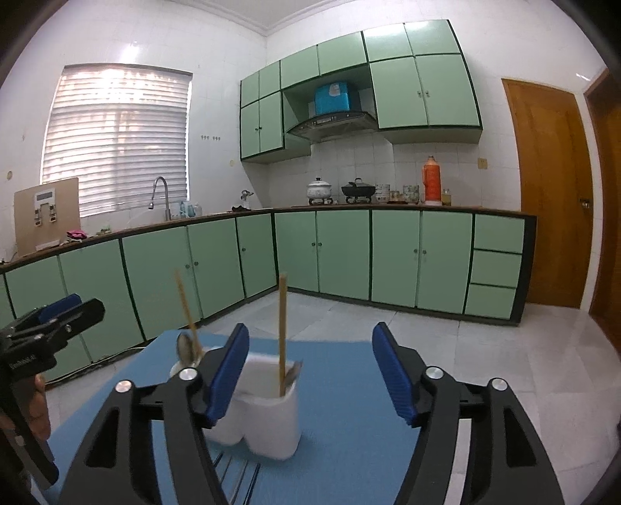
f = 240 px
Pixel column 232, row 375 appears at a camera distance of 0.3 ft.
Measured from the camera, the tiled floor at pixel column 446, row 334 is 4.3 ft away.
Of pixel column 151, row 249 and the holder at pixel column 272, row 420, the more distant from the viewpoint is pixel column 151, row 249.
